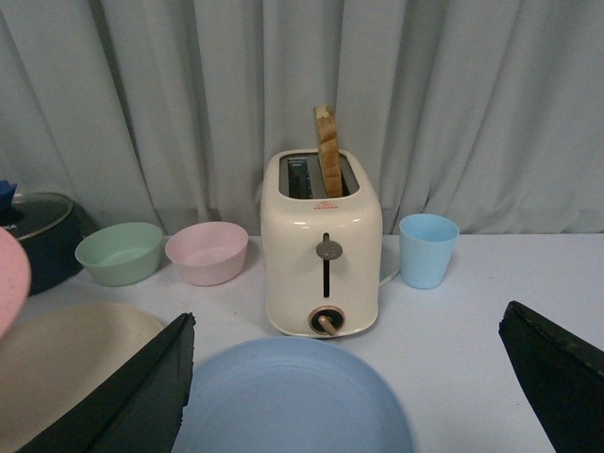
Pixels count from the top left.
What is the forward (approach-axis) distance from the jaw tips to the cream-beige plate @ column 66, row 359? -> 0.211 m
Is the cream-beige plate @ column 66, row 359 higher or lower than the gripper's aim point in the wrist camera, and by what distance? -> down by 0.262 m
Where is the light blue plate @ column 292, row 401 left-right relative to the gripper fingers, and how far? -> left by 0.018 m
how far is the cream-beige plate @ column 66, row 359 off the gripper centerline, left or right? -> left by 0.272 m
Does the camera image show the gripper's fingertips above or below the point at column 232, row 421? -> above
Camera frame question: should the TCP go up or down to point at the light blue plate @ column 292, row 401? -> down
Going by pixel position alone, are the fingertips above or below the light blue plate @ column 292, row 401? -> above
